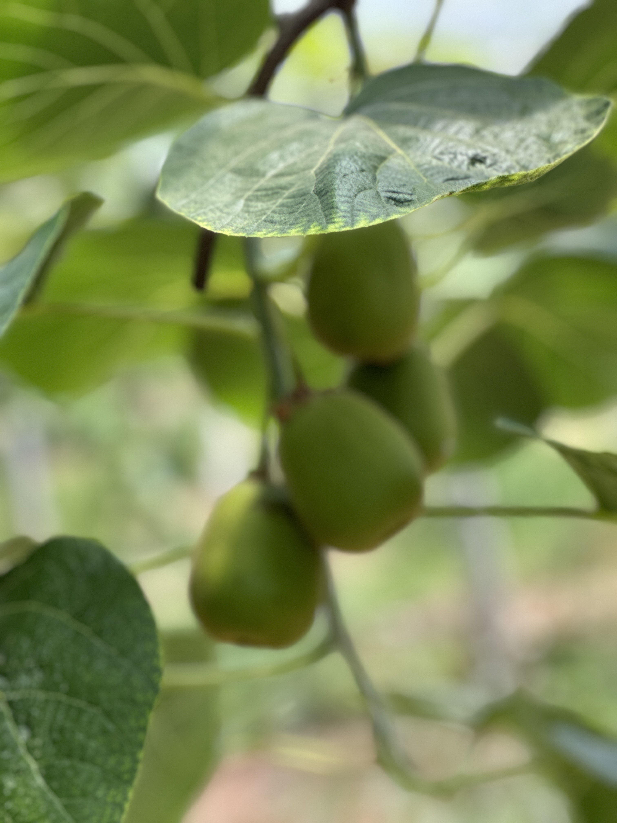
[request] How much extra depth does the green unripe kiwi @ (254, 569) have over the leaf @ (373, 152)? No need to be exact.
[reply] 82 mm
[request] How much extra depth does the spot at (99, 350) have over the cluster of kiwi fruit @ (331, 449)? No need to be exact.
[reply] 195 mm
[request] Work out how far the spot at (61, 549) is from the camera's viewpoint. No need to be exact.
[reply] 411 mm
[request] How far off is the spot at (223, 623) from whoever took this picture? No need to be exact.
[reply] 424 mm
[request] Distance, the leaf @ (373, 152) to the green unripe kiwi @ (254, 569)? No need to be exact.
[reply] 159 mm
[request] the depth at the spot at (87, 680)? No need to be exact.
[reply] 382 mm
